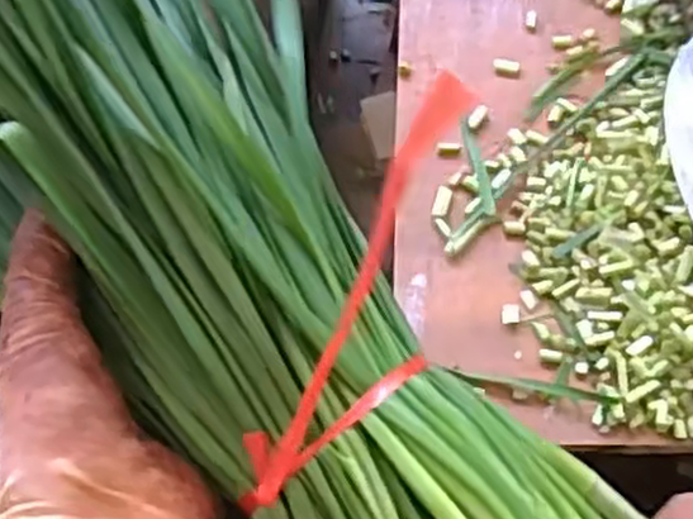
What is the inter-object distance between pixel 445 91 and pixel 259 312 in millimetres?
367

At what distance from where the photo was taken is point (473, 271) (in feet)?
1.864

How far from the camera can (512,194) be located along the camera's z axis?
0.580 m

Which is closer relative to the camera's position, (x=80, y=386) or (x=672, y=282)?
(x=80, y=386)

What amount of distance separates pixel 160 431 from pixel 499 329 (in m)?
0.280

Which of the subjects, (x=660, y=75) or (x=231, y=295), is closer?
(x=231, y=295)

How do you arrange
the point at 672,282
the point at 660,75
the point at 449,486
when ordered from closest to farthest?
1. the point at 449,486
2. the point at 672,282
3. the point at 660,75

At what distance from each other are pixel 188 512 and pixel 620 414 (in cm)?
29.2

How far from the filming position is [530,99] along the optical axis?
2.006 ft

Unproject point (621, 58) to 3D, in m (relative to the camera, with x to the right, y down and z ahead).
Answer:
(0.179, -0.131, 0.607)

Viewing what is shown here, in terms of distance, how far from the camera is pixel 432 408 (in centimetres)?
29.7

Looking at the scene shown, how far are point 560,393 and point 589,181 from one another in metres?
0.133

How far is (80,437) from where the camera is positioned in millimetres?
297

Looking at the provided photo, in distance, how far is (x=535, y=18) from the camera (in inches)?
24.90

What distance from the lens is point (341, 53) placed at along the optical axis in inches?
38.68

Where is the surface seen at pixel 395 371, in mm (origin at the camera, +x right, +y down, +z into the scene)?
(16, 35, 300)

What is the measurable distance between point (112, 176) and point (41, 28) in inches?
1.98

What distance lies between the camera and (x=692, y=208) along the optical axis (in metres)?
0.547

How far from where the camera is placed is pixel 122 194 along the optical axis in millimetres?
290

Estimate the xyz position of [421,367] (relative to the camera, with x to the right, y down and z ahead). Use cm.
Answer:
(2.5, 3.5, 31.1)

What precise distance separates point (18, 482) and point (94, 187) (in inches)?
3.48

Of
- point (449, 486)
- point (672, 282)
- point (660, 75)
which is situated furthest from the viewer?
point (660, 75)
